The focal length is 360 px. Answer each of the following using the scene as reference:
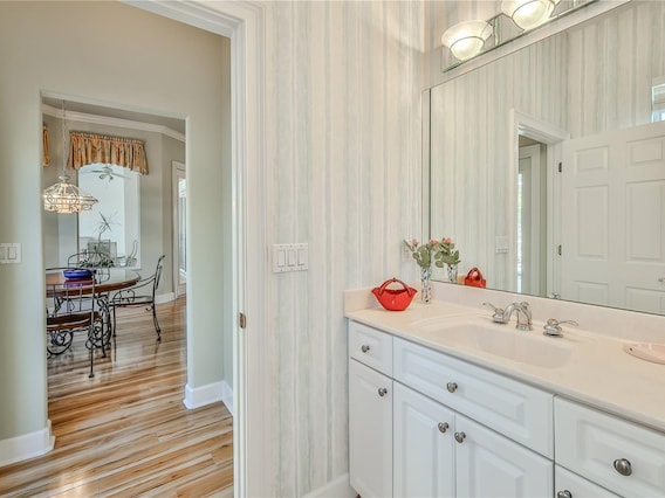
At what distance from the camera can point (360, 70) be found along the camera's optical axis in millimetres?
1696

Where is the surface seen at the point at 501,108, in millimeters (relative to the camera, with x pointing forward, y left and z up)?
(1698, -823, 684)

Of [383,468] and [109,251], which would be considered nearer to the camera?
[383,468]

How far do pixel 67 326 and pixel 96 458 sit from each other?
4.62 feet

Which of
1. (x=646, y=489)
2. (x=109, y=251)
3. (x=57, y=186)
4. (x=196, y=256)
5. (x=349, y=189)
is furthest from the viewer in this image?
(x=109, y=251)

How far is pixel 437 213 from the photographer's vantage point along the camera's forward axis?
196 cm

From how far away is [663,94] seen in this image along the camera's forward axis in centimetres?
117

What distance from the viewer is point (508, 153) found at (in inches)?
66.4

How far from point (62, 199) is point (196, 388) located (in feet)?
8.91

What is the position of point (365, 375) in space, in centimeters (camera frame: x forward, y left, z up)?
(154, -15, -55)

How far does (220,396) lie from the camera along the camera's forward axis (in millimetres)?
2696

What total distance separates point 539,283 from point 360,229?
827mm

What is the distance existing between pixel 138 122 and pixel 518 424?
6134 mm

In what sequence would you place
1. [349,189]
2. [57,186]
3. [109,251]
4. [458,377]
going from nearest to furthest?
[458,377] < [349,189] < [57,186] < [109,251]

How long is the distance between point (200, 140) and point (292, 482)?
2223 mm

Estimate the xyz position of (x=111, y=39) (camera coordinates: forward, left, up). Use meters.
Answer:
(2.34, 1.41, 1.35)

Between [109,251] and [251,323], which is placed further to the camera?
[109,251]

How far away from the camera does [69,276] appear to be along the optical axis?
336cm

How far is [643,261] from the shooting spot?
122cm

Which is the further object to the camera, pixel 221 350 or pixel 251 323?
pixel 221 350

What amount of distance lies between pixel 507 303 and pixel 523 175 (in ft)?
1.96

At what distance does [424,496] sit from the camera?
1269 mm

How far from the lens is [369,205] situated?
1735mm
